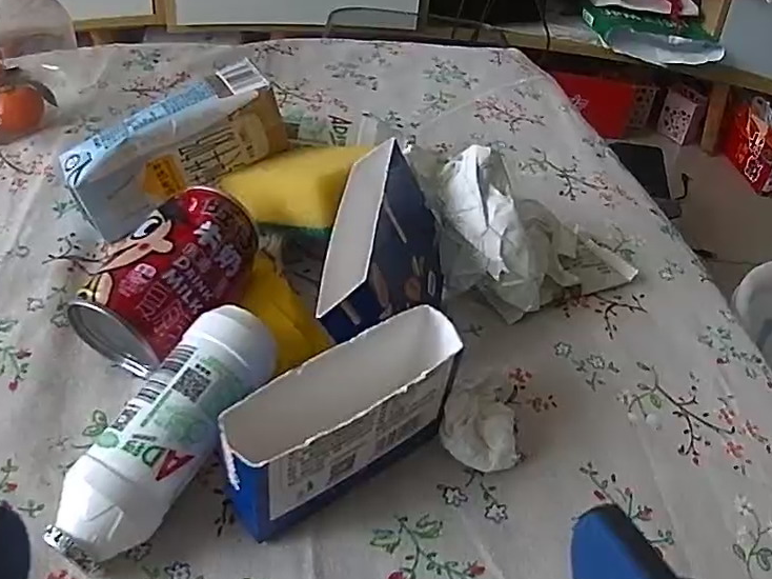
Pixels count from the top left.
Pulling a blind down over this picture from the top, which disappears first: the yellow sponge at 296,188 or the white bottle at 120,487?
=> The yellow sponge
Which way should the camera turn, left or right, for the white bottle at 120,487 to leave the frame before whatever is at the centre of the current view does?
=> Right
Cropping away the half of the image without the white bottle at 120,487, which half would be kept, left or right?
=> Left
